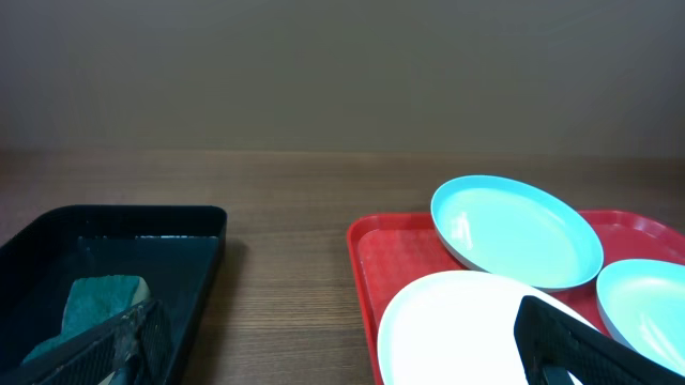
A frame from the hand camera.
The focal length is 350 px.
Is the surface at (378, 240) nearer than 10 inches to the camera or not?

No

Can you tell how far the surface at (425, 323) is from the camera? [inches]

11.6

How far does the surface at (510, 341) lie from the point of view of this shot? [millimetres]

287

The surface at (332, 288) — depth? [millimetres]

337

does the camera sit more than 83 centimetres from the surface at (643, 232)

No

